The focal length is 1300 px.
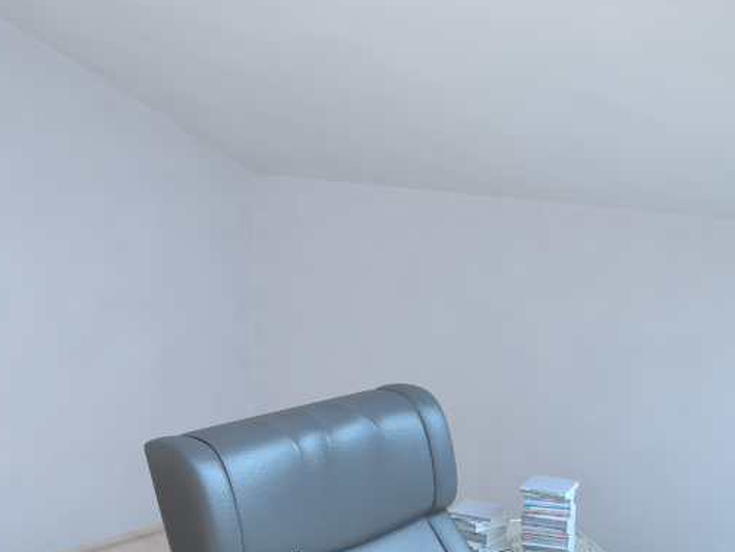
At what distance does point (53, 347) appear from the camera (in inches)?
196

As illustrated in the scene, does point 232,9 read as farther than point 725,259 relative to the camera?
No

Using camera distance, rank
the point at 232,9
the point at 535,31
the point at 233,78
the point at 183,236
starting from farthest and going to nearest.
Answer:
the point at 183,236 → the point at 233,78 → the point at 232,9 → the point at 535,31

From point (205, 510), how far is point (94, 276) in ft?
9.04

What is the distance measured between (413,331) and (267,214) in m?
0.93

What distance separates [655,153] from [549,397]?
46.1 inches

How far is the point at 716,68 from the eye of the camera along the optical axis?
310 cm

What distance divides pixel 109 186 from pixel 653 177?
85.3 inches

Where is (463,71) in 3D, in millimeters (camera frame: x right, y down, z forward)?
(257, -558, 3637)

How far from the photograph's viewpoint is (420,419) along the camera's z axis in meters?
2.93

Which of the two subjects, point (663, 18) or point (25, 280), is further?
point (25, 280)

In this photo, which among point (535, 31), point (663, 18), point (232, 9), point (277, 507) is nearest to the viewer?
point (277, 507)

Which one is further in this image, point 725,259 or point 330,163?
point 330,163

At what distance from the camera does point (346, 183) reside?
5.21m

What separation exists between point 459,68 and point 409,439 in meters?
1.20

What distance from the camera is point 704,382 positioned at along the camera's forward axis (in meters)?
4.19

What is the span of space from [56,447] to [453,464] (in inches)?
100

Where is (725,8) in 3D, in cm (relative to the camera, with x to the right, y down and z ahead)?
(73, -55, 281)

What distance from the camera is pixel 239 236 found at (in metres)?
5.59

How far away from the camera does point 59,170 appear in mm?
4903

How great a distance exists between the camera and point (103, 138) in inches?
198

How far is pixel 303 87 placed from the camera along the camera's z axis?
167 inches

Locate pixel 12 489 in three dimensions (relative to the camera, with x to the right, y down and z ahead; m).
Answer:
(-1.38, 0.83, 4.92)
